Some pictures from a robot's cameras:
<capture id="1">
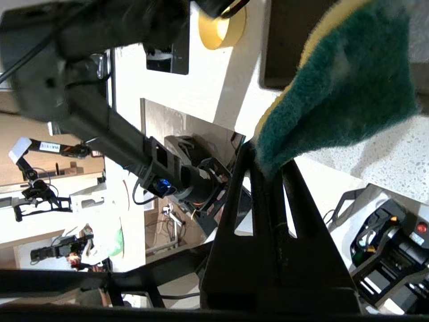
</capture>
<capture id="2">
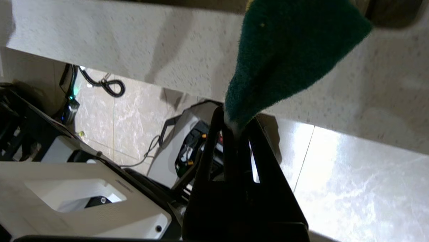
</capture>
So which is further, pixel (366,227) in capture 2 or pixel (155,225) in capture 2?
pixel (366,227) in capture 2
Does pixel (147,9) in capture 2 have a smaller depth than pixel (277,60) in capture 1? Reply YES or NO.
YES
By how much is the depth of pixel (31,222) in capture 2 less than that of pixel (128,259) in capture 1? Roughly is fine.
56 in
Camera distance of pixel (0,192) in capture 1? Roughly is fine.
~116 in
